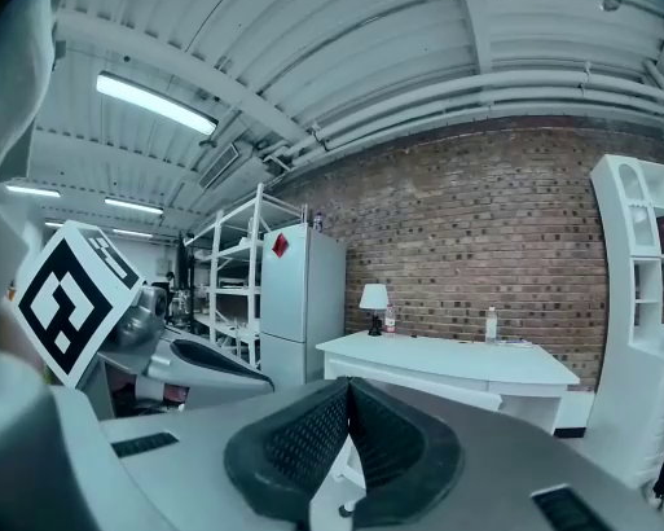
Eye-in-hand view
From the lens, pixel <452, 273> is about 1.27 m away.
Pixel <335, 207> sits 2.03 m from the camera.
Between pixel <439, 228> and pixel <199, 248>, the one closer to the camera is pixel <439, 228>.
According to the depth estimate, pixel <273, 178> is 2.56 m from the camera.
